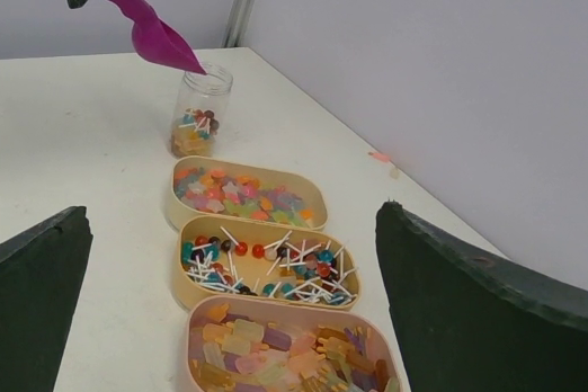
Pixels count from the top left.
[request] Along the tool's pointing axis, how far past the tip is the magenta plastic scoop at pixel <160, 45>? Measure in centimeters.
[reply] 34.3
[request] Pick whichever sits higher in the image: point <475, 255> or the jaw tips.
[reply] The jaw tips
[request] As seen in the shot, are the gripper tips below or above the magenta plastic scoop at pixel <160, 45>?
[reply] Below
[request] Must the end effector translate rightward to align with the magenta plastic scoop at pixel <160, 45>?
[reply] Nope
